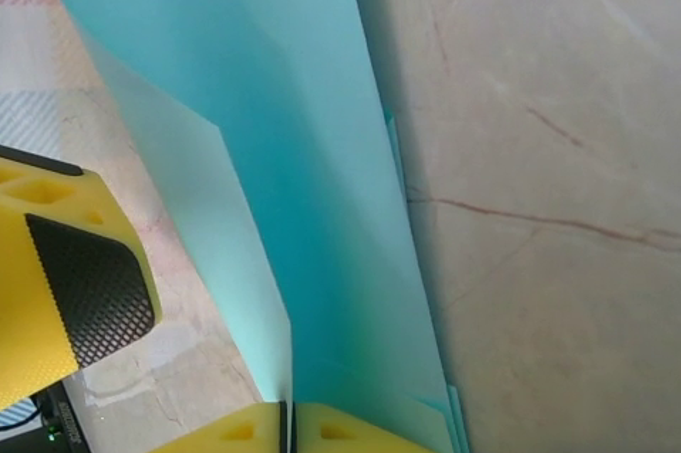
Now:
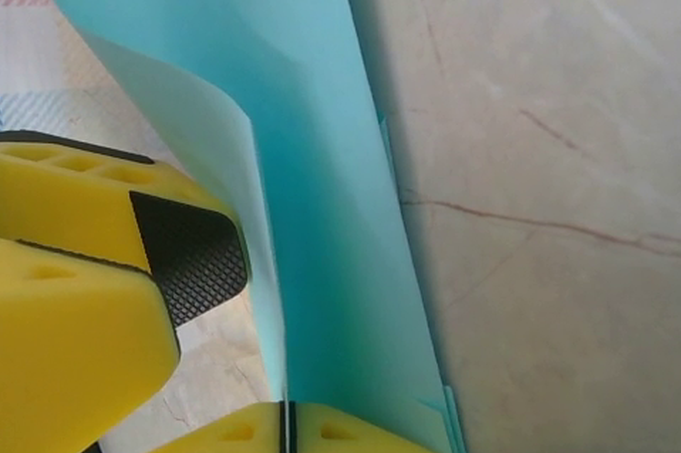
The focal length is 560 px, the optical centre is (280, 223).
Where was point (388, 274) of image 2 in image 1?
[390, 272]
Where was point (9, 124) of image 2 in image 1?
[1, 122]
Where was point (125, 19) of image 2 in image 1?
[125, 17]
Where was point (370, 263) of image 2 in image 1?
[372, 261]
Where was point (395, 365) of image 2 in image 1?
[396, 363]
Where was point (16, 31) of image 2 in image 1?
[10, 30]
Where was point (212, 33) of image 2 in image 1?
[214, 31]
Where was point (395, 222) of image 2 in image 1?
[398, 219]
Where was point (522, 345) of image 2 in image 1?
[525, 342]
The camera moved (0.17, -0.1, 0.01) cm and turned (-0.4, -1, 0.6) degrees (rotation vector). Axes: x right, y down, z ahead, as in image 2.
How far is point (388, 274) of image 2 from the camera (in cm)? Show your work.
Match in image 1: (390, 272)
Lens distortion: small
Without the rotation = (390, 272) rotated by (0.4, 1, -0.6) degrees = (401, 267)
Parallax in x = 401 - 388 = 13 px
Pixels from centre = 401 - 280 = 121 px
Depth = (focal length * move right - pixels from centre * move ahead) / parallax = (560 * 0.17 - 121 * 0.01) / 13 = (95.2 - 1.21) / 13 = 93.99 / 13 = 7.2 cm
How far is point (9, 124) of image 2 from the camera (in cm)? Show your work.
Match in image 1: (1, 122)
Lens distortion: small
Without the rotation = (1, 122) rotated by (0.4, 1, -0.6) degrees = (12, 122)
Parallax in x = 12 - 9 = 3 px, too small to triangulate
Depth ~ 49.1 cm
